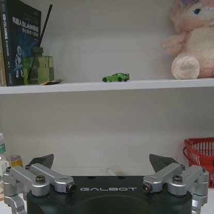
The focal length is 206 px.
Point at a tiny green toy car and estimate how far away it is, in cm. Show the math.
Pixel: (115, 77)
Endpoints: (103, 77), (129, 77)
Apparent size = 129 - 103 = 26 px
Physical size ≈ 7.7 cm
Depth = focal length * physical size / apparent size = 206 * 7.7 / 26 = 61.0 cm
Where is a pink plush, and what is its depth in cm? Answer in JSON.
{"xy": [208, 35], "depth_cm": 60.1}
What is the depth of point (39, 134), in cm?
82.5
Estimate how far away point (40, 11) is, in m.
0.734
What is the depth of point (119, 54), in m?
0.747
